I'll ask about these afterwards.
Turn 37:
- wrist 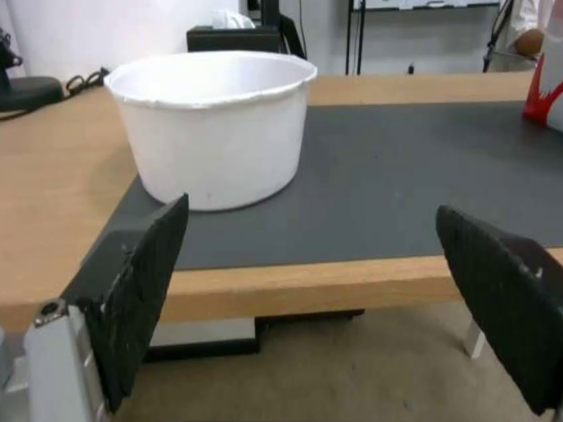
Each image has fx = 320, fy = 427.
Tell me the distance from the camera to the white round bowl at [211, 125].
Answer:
I'd estimate 29.2 centimeters.
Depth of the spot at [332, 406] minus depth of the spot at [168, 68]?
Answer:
Roughly 64.1 centimeters.
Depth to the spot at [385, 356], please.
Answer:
Somewhere near 121.8 centimeters.
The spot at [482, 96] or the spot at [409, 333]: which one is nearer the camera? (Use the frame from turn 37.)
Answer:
I'd say the spot at [482, 96].
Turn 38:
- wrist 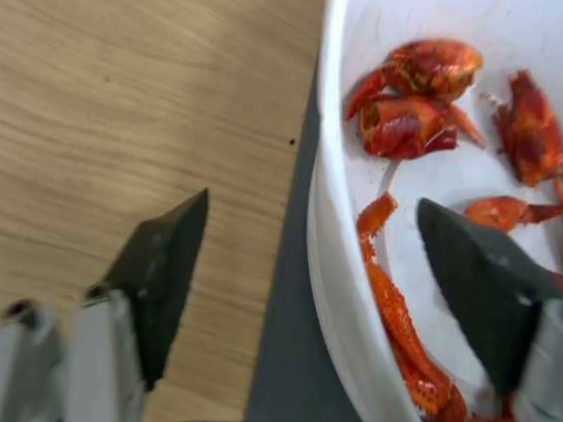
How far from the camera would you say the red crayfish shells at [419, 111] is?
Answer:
About 16.6 centimeters from the camera.
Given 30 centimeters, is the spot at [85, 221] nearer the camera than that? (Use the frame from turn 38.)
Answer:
Yep.
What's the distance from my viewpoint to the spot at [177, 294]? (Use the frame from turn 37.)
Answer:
Around 27.2 centimeters.
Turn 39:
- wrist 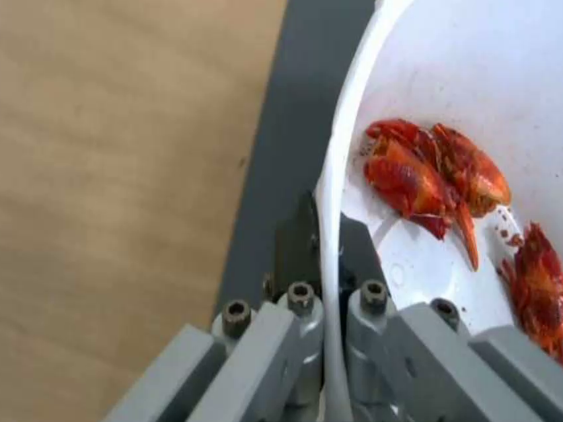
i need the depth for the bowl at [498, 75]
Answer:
19.3 centimeters or so.
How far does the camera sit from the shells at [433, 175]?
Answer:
20.3 centimeters from the camera.
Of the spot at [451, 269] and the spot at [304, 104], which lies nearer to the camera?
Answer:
The spot at [451, 269], by the look of it.
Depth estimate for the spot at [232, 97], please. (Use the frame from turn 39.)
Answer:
It's roughly 24.2 centimeters from the lens.
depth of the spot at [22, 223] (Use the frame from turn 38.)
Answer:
About 15.4 centimeters from the camera.
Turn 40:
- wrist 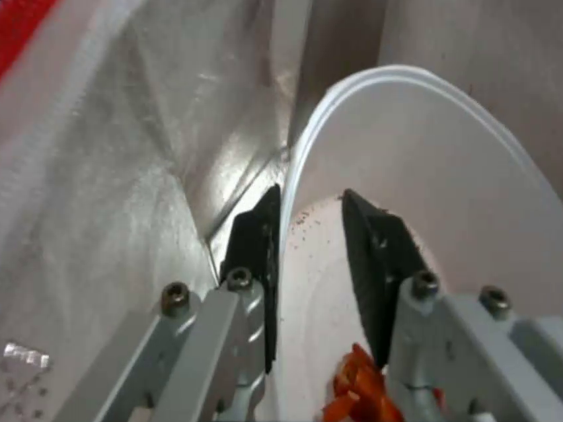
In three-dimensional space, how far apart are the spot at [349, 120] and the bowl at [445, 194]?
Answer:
7.3 centimeters or so.
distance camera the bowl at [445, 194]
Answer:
Looks like 19.0 centimeters.
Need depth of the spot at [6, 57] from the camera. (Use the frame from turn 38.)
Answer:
The camera is 17.6 centimeters from the spot at [6, 57].
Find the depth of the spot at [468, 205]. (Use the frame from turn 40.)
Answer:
Its depth is about 18.7 centimeters.
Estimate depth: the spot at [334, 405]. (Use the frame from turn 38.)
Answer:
The camera is 15.4 centimeters from the spot at [334, 405].
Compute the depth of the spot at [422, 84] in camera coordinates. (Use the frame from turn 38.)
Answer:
Somewhere near 17.8 centimeters.
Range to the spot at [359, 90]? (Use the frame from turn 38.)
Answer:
17.3 centimeters from the camera.
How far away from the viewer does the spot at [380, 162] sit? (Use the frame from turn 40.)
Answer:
19.1 centimeters, roughly.
